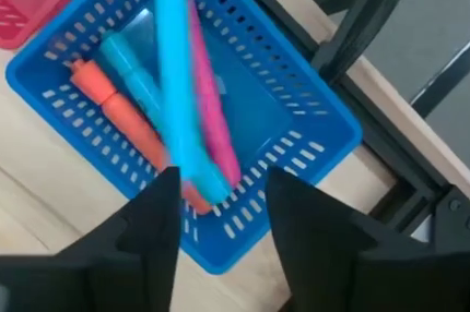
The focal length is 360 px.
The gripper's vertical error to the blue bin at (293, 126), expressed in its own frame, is 3.3 cm down.
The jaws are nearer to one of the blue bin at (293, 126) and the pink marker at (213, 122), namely the pink marker.
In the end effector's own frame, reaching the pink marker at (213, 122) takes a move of 0.4 cm right, 2.5 cm down and 10.9 cm forward.
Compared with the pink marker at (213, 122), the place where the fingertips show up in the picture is lower.
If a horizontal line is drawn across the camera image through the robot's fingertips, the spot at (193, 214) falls below it.
